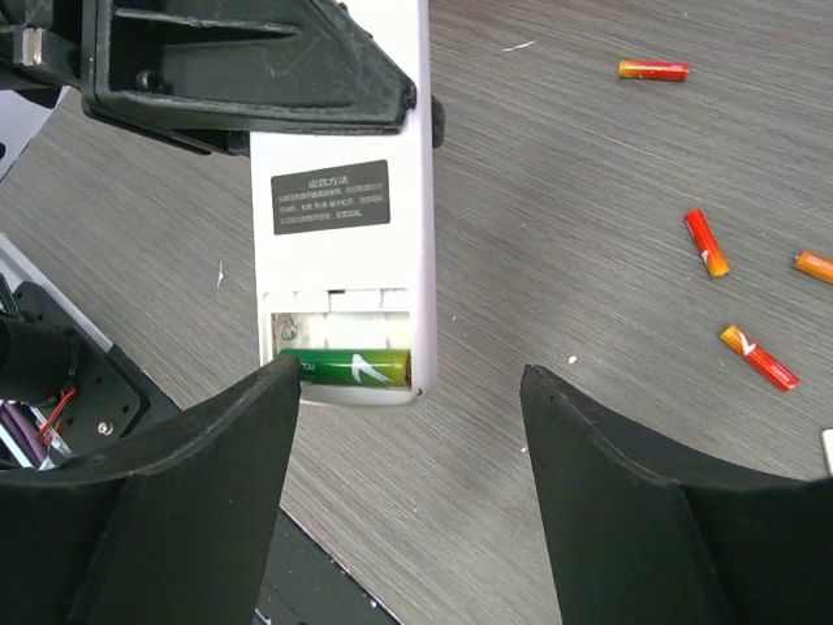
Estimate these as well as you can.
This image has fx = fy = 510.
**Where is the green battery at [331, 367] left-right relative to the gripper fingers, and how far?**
2.2 cm to the left

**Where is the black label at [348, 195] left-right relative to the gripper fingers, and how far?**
1.6 cm to the left

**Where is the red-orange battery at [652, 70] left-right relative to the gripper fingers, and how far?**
15.6 cm to the right

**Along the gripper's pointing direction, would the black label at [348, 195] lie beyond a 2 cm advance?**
Yes

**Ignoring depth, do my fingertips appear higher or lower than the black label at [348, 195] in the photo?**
Lower

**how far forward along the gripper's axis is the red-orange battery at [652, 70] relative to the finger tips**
25.5 cm

